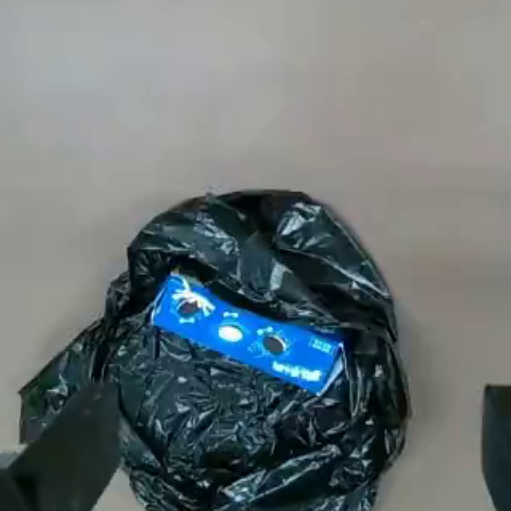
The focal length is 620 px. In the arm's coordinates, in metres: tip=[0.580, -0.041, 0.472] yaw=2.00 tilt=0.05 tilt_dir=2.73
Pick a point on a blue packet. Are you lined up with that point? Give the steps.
Blue packet: pixel (299, 356)
Going straight down, the gripper lands at: (318, 202)
Error right in the image ≈ -0.019 m
Error up in the image ≈ -0.142 m
Image right, in the arm's axes = (cos(yaw), sin(yaw)) = (cos(2.00), sin(2.00)) = (-0.416, 0.909)
Image up, in the arm's axes = (-sin(yaw), cos(yaw)) = (-0.909, -0.416)
Move = error right × image right + error up × image up = -0.019 × (-0.416, 0.909) + (-0.142) × (-0.909, -0.416) = (0.137, 0.042) m
Goal = tip + move = (0.580, -0.041) + (0.137, 0.042) = (0.717, 0.001) m
Distance to move = √(0.137² + 0.042²) = 0.143 m
Lined up (within 0.02 m)? 0.143 ≥ 0.02, so no
